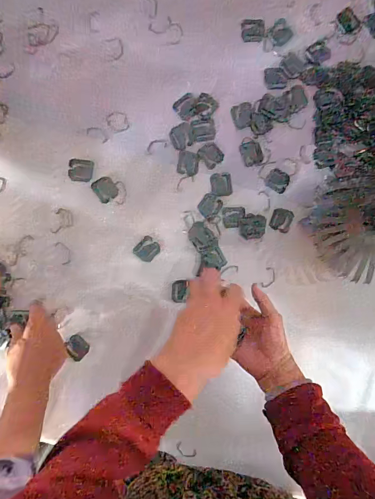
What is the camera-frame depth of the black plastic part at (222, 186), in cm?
57.1
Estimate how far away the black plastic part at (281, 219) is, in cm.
58.2
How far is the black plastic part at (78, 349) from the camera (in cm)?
55.1
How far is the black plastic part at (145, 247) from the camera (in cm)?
57.1
